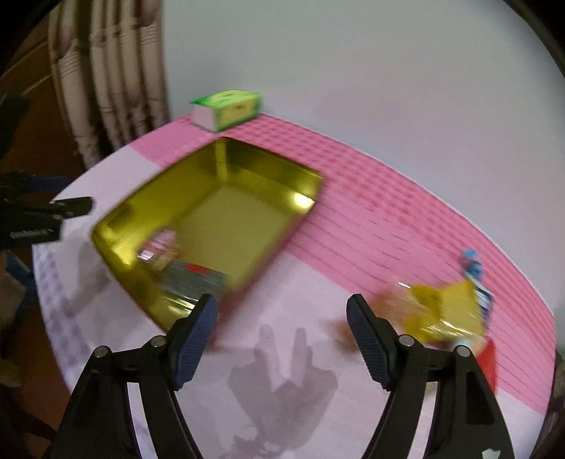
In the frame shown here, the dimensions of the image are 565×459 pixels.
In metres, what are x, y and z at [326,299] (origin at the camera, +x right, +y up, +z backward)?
(0.046, -0.061, -0.211)

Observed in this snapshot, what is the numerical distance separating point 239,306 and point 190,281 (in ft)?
0.173

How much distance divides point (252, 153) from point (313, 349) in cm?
25.7

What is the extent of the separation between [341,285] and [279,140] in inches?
11.96

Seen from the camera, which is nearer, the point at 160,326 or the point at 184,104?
the point at 160,326

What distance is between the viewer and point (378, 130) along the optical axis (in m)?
0.360

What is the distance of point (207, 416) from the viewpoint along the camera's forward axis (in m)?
0.130

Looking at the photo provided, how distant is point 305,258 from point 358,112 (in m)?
0.323

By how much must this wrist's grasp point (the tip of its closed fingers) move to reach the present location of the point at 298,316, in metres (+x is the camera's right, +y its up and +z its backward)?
(0.016, -0.038, -0.068)

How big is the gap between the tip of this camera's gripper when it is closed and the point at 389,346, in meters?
0.075

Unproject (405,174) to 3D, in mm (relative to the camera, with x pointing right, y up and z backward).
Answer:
(253, 130, -378)

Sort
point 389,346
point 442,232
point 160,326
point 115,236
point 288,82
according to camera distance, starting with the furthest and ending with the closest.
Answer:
point 288,82 > point 442,232 > point 115,236 > point 160,326 > point 389,346

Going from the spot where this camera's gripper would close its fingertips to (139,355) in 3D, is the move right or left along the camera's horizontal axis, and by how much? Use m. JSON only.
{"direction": "left", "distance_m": 0.054}

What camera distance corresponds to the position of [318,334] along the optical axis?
0.188 meters

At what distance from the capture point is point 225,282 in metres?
0.184

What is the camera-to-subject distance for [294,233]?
25.9cm

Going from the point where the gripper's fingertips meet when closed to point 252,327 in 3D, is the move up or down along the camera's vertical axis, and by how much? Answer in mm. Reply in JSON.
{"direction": "down", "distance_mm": 45}

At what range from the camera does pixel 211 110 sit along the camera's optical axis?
36.2 centimetres

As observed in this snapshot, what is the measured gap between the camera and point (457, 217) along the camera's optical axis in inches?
12.79

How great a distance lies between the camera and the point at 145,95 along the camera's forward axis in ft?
1.956

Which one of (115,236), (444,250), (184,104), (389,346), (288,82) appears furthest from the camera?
(184,104)

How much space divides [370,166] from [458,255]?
0.232 m

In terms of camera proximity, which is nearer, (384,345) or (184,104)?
(384,345)

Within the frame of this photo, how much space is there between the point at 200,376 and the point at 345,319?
0.484ft

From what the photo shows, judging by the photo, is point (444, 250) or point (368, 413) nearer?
point (368, 413)

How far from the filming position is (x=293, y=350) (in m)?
0.177

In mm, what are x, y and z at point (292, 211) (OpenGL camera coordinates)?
(14, 35, -278)
